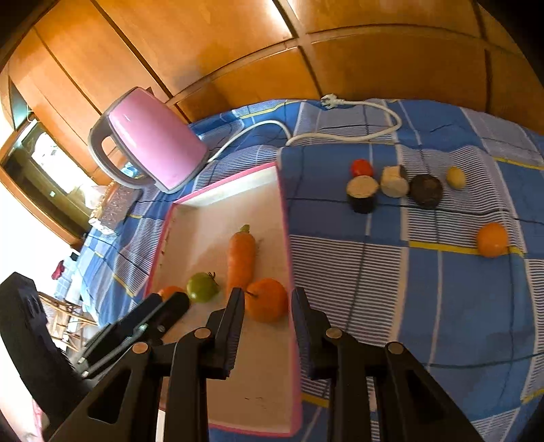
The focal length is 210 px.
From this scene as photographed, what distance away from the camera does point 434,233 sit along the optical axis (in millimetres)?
157

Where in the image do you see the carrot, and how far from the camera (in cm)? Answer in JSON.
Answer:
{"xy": [241, 254], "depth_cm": 20.9}

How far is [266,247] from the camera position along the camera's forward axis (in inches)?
8.97

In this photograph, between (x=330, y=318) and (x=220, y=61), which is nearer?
(x=330, y=318)

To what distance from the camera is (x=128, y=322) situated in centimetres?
14.4

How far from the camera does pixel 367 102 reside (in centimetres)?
28.6

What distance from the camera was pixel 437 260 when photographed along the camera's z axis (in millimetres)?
144

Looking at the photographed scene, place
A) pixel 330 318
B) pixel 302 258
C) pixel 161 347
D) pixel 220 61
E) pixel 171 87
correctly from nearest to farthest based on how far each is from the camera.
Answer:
pixel 161 347 < pixel 330 318 < pixel 302 258 < pixel 220 61 < pixel 171 87

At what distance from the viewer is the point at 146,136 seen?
1.015 ft

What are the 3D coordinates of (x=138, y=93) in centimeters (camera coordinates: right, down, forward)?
(-24.2, -27.0, 26.7)

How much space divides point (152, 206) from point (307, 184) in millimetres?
371

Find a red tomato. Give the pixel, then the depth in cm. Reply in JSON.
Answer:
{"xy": [362, 167], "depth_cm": 21.4}

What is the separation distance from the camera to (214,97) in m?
0.42

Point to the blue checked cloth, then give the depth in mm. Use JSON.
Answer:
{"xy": [391, 289], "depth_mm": 153}

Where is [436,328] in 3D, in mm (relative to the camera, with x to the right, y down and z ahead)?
(136, 73, 115)

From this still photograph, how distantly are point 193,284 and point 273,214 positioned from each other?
122 mm

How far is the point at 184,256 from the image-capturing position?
0.28 metres

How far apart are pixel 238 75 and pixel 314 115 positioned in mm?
197

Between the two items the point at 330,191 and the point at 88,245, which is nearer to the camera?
the point at 330,191

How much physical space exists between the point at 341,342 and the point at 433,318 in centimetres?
12.0
